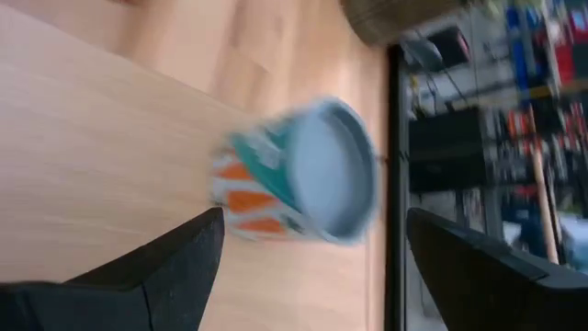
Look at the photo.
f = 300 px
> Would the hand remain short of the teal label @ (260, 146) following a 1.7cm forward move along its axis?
Yes
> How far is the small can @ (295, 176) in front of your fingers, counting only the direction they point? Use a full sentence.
The fingertips would draw level with the small can @ (295, 176) after a forward move of 1.2cm.
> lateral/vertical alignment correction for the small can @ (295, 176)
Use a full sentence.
Before approaching the small can @ (295, 176), the arm must first move 0.9cm left and 1.2cm up.
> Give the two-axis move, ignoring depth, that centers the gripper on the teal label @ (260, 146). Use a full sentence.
In the plane perpendicular to the gripper's axis, the tool must move to align with the teal label @ (260, 146) by 2.4cm left and 1.9cm up.
